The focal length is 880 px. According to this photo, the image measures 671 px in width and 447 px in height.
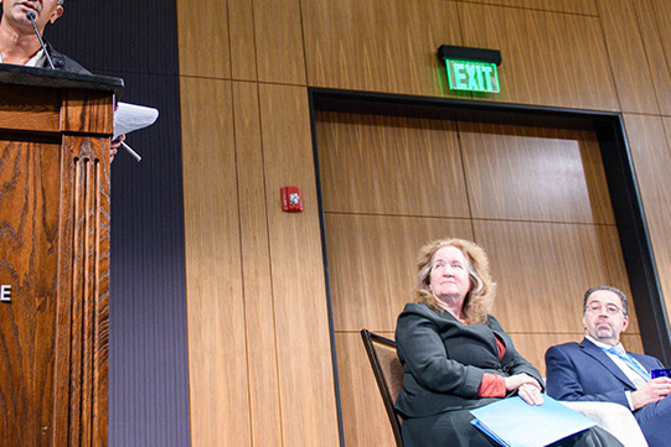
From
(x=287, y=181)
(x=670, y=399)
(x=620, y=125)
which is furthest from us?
(x=620, y=125)

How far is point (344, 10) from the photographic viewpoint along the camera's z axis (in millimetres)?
4213

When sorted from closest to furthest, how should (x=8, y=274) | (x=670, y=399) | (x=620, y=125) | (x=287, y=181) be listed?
(x=8, y=274)
(x=670, y=399)
(x=287, y=181)
(x=620, y=125)

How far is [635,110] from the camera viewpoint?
4685 millimetres

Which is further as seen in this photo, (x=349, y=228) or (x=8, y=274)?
(x=349, y=228)

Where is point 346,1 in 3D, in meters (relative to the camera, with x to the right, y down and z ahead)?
(0.05, -1.08, 4.24)

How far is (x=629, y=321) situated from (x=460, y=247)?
6.08 feet

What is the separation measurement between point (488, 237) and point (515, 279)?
0.77 ft

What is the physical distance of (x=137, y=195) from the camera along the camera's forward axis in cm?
351

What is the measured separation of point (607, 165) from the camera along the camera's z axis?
468 cm

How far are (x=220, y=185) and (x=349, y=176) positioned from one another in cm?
72

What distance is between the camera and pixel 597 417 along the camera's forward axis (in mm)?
2858

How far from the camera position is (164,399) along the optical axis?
10.9 ft

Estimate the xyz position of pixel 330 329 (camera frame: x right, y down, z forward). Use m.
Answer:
(-0.02, 0.44, 3.67)

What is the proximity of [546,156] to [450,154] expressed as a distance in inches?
21.8

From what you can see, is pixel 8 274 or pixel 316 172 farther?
pixel 316 172

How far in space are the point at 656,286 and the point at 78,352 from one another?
12.1 feet

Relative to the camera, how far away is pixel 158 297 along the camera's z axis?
11.2 feet

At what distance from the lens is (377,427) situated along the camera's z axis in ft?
12.5

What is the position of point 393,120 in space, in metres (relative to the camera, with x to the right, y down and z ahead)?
(0.28, -0.51, 4.31)

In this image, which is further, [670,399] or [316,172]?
[316,172]

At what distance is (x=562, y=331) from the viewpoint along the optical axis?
4286 millimetres

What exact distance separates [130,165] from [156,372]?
0.85 metres
